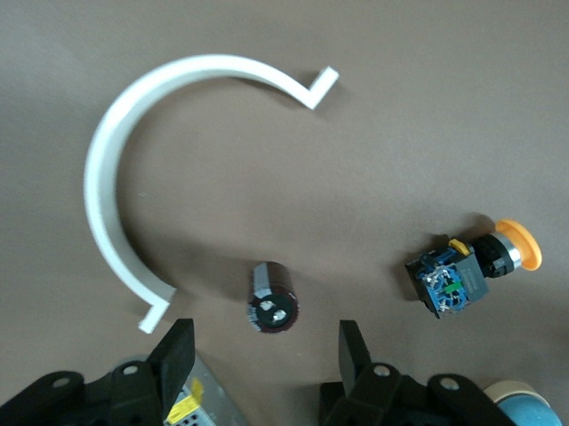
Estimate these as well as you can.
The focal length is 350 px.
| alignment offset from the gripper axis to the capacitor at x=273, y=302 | Right by 0.2cm, up by 1.2cm. |
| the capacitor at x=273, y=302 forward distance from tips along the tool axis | 3.1cm. |
